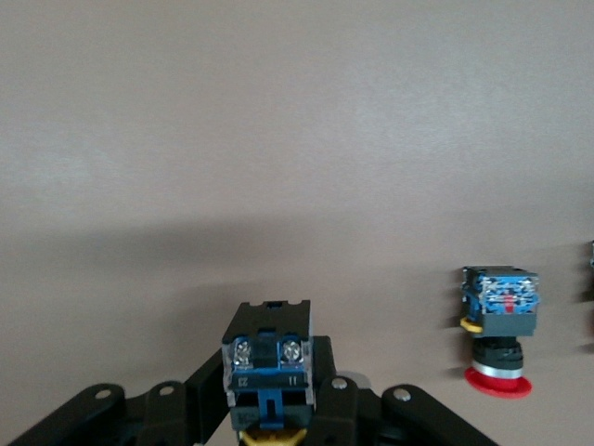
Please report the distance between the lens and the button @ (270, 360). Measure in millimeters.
Around 113 millimeters.
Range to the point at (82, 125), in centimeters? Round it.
Around 24 centimeters.
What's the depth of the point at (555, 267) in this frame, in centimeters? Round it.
Around 24 centimeters.
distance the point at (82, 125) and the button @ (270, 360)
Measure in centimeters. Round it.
Around 21 centimeters.
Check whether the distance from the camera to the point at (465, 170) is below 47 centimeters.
Yes.
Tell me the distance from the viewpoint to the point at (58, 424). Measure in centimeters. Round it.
Around 10 centimeters.
